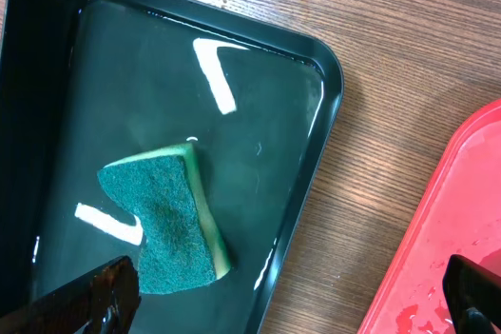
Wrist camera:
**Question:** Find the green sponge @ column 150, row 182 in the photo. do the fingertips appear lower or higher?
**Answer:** lower

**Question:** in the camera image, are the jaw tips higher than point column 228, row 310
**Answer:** yes

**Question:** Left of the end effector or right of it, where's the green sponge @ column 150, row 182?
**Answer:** left

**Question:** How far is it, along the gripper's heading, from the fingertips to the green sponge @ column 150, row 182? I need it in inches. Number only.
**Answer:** 4

